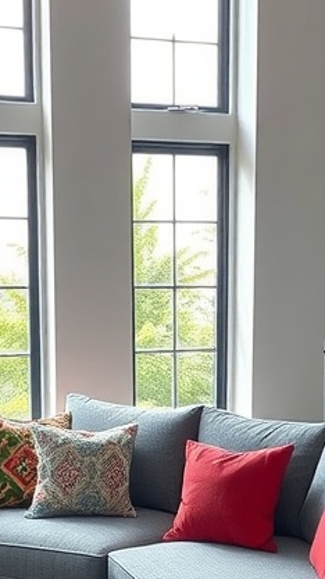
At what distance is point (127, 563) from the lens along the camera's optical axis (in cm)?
380

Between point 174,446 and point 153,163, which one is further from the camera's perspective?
point 153,163

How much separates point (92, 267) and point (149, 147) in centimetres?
64

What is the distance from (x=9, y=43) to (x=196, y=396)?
178 centimetres

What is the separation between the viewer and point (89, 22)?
519cm

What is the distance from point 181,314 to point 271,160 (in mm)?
816

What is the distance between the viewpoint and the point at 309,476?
402 centimetres

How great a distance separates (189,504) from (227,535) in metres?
0.19

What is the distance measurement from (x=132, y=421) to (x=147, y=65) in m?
1.74

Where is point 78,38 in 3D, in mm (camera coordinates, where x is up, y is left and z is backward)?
(1051, 351, -5181)

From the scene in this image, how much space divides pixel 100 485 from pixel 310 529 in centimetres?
83

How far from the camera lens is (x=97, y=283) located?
17.1 feet

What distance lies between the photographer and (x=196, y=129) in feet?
18.0

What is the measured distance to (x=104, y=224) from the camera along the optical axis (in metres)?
5.24

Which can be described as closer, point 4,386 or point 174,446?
point 174,446

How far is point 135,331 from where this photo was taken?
215 inches

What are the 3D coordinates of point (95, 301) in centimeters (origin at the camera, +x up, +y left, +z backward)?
(-6, 30, -523)

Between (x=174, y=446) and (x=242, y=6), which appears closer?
(x=174, y=446)

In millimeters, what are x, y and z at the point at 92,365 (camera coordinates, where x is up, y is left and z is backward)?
(-341, 312, -5251)

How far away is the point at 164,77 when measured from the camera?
550 centimetres

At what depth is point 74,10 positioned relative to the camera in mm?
5165
